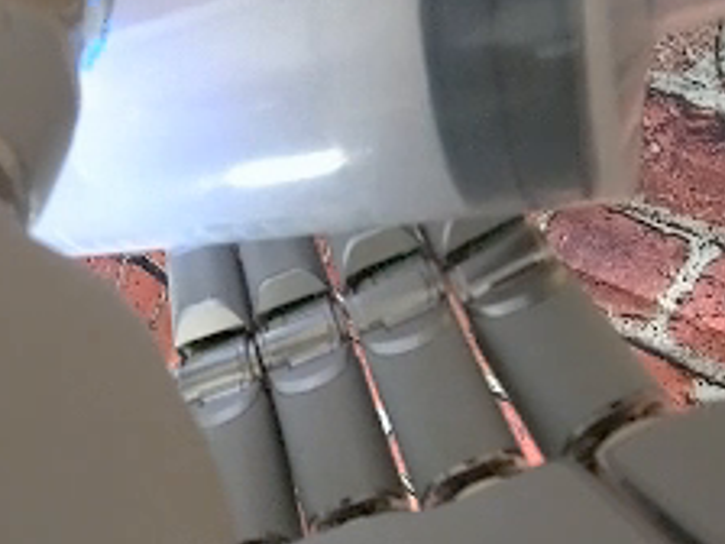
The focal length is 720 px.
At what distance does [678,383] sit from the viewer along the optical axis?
19.09 inches

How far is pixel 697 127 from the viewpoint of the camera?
496 mm

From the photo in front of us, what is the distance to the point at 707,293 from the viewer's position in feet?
1.58

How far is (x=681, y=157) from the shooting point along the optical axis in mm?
498

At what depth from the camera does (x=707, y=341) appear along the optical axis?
48.0 cm
